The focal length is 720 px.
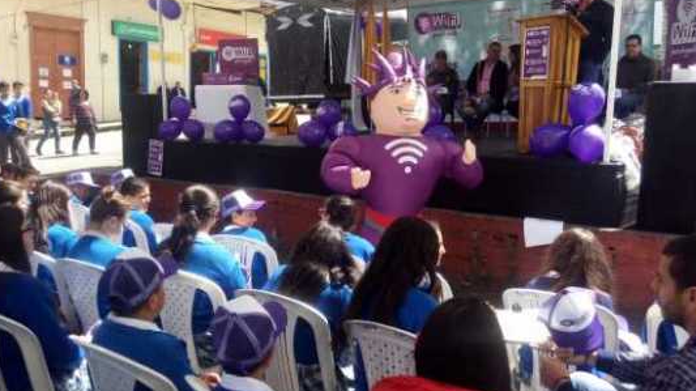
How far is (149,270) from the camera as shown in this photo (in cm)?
243

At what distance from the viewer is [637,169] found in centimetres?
540

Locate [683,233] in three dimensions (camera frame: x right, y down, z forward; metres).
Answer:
(2.29, 0.26, 5.01)

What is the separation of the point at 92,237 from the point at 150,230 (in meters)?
0.95

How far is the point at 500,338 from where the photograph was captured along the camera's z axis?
5.89ft

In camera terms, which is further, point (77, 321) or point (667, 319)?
point (77, 321)

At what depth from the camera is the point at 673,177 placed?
4933mm

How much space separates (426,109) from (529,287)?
6.59ft

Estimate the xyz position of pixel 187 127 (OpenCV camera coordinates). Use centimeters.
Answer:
(-182, -77, 812)

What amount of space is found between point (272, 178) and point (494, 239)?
2.62 meters

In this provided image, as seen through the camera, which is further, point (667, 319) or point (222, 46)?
point (222, 46)

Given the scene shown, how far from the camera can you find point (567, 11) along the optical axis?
5.79 meters

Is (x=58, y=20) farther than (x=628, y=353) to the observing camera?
Yes

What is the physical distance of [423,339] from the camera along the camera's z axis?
177 cm

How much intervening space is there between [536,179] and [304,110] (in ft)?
37.2

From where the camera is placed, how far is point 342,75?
12713mm

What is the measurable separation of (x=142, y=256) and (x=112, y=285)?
151 mm

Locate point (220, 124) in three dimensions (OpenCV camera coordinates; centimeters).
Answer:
(-138, -76, 778)

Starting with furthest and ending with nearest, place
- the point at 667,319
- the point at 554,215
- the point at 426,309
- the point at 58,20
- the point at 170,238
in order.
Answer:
the point at 58,20
the point at 554,215
the point at 170,238
the point at 426,309
the point at 667,319

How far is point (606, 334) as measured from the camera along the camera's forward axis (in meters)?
2.75

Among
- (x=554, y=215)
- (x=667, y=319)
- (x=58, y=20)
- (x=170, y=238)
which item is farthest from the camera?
(x=58, y=20)

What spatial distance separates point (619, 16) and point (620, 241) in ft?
5.01

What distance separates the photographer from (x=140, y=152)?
8.94 meters
